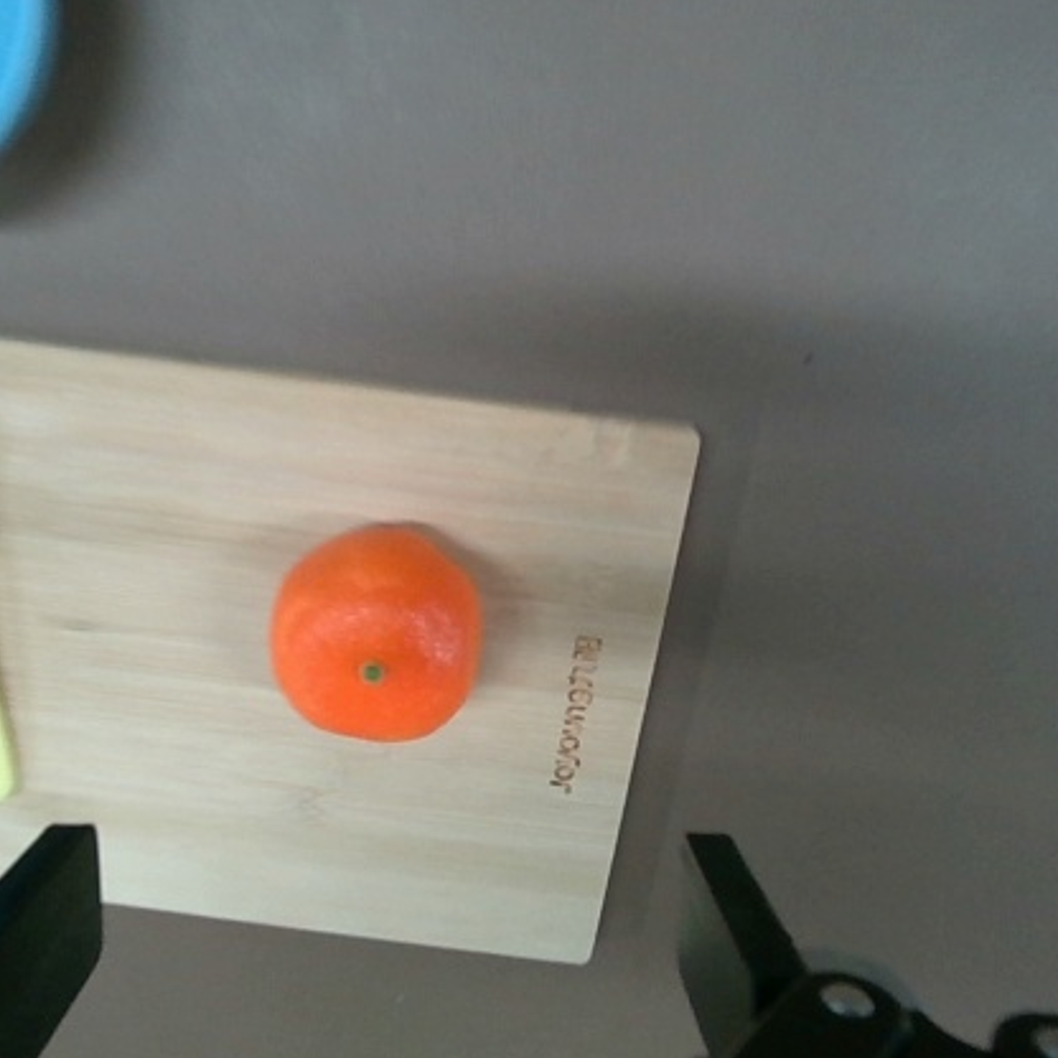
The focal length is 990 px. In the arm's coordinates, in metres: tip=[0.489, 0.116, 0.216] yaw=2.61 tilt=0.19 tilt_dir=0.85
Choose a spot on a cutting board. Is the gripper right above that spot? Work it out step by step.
Cutting board: at (158, 489)
Spot straight below the gripper: (440, 550)
Offset right in the picture ≈ -0.105 m
Offset up in the picture ≈ 0.017 m
Picture right, in the arm's axes = (cos(yaw), sin(yaw)) = (cos(2.61), sin(2.61)) = (-0.862, 0.507)
Picture up, in the arm's axes = (-sin(yaw), cos(yaw)) = (-0.507, -0.862)
Move = offset right · picture right + offset up · picture up = -0.105 · (-0.862, 0.507) + 0.017 · (-0.507, -0.862) = (0.082, -0.068) m
Target = tip + move = (0.489, 0.116) + (0.082, -0.068) = (0.571, 0.048) m
Distance to move = √(0.082² + (-0.068)²) = 0.107 m
Lined up (within 0.02 m)? 0.107 ≥ 0.02, so no
